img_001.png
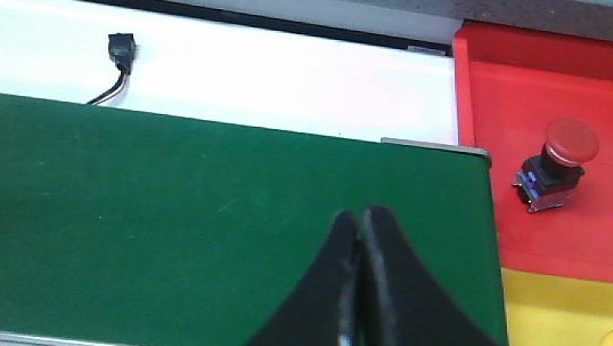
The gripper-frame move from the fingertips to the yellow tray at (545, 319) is 12.3 centimetres right, 20.5 centimetres down and 21.3 centimetres forward.
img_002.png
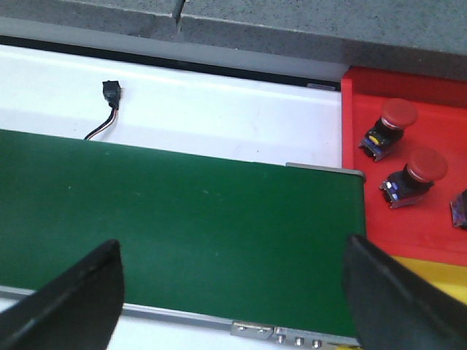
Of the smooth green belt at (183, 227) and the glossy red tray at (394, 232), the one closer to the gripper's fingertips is the smooth green belt.
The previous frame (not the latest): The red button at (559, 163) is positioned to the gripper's right.
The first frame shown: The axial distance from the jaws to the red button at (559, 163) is 26.5 centimetres.
